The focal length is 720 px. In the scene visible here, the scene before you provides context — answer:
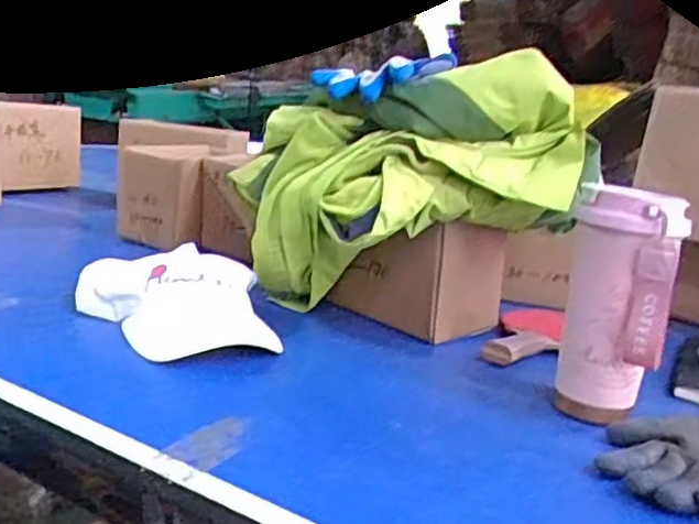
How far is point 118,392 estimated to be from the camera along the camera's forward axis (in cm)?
57.7

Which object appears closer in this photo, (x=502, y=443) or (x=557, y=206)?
(x=502, y=443)

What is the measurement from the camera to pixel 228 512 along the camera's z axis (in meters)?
0.435

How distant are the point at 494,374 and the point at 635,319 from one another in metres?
0.168

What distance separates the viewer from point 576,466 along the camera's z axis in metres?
0.527

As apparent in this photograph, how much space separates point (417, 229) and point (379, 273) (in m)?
0.110

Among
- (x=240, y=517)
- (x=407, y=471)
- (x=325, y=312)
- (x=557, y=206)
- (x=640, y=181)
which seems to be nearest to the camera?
(x=240, y=517)

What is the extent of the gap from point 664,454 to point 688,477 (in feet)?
0.080

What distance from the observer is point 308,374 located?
644mm

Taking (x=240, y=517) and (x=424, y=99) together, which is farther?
(x=424, y=99)

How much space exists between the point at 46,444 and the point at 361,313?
0.396 meters

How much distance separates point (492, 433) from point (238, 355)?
243 millimetres

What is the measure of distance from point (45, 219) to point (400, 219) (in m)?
0.773

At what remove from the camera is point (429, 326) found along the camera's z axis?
0.758 metres

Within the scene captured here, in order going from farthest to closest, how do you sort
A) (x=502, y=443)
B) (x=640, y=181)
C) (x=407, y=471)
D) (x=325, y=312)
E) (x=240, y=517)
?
(x=640, y=181) → (x=325, y=312) → (x=502, y=443) → (x=407, y=471) → (x=240, y=517)

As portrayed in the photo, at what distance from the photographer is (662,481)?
49.4cm

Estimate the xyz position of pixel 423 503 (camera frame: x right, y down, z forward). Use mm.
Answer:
(47, 154, 457)

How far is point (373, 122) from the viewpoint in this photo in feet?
2.430

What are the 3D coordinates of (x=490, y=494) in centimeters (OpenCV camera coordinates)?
(9.3, 15.4, 47.6)

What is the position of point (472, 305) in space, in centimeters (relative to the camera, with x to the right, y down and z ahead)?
(13.2, 4.7, 77.1)

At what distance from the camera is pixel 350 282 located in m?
0.829

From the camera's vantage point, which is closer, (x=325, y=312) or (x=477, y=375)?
(x=477, y=375)

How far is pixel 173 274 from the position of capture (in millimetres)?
710
